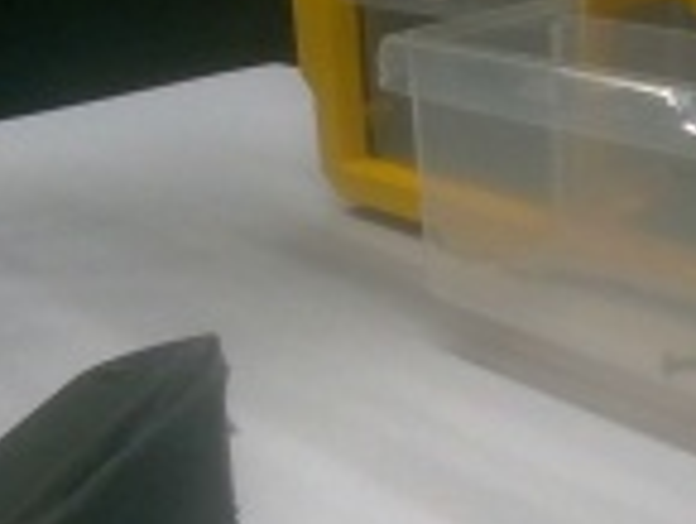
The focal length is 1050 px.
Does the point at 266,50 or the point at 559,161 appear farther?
the point at 266,50

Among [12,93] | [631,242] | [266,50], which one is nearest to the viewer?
[631,242]

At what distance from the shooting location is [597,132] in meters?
0.24

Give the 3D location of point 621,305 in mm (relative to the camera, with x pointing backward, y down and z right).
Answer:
(-269, 11, 73)

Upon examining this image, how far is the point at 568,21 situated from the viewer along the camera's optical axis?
33.1 cm

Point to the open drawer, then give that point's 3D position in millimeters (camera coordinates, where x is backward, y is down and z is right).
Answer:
[645, 175], at (-244, -21, 71)

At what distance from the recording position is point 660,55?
1.014 ft

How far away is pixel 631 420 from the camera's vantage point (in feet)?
0.96

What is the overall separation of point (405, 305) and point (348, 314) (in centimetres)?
2.1

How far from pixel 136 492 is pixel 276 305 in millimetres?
310

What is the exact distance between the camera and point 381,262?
0.42 m

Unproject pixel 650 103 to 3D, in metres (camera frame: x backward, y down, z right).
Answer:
(-0.229, -0.036, 0.068)

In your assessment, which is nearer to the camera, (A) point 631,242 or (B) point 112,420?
(B) point 112,420

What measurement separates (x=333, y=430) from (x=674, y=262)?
112 millimetres

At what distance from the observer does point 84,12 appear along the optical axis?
2.256 ft

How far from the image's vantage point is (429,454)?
0.946 ft

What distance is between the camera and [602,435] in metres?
0.29

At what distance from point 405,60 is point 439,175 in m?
0.03
